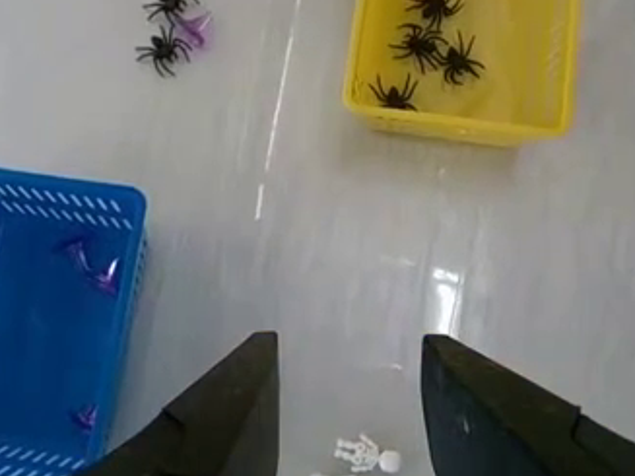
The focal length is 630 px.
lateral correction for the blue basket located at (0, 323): Left.
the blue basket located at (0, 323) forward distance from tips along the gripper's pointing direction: 8.8 inches.
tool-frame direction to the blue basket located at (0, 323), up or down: Down.
